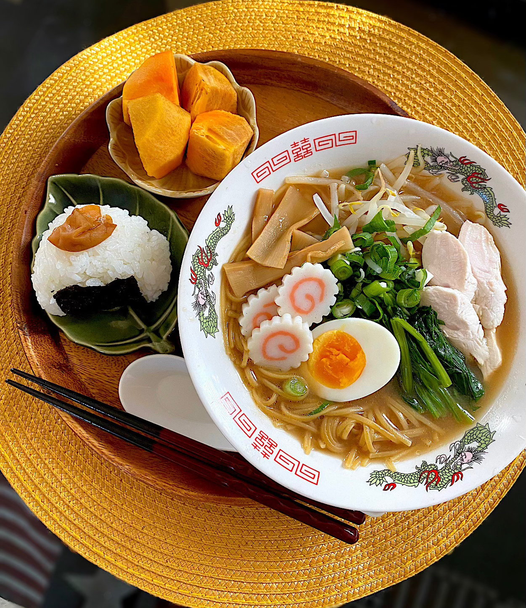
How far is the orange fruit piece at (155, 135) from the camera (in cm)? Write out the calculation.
Endpoints: (158, 93), (158, 178)
True span ≈ 5.2 cm
Span in pixels = 178 - 93 = 85 px
Focal length ≈ 590 px
Distance = focal length · true span / span in pixels = 590 · 5.2 / 85 = 36.1 cm
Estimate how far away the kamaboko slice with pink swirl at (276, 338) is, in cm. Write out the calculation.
Endpoints: (247, 341), (313, 341)
True span ≈ 3.7 cm
Span in pixels = 313 - 247 = 66 px
Distance = focal length · true span / span in pixels = 590 · 3.7 / 66 = 33.1 cm
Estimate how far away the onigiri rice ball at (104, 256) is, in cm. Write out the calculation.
Endpoints: (32, 267), (171, 267)
True span ≈ 8.4 cm
Span in pixels = 171 - 32 = 139 px
Distance = focal length · true span / span in pixels = 590 · 8.4 / 139 = 35.7 cm
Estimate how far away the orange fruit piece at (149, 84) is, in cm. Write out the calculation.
Endpoints: (170, 51), (128, 124)
True span ≈ 5.3 cm
Span in pixels = √((170 - 128)² + (124 - 51)²) = 84 px
Distance = focal length · true span / span in pixels = 590 · 5.3 / 84 = 37.2 cm
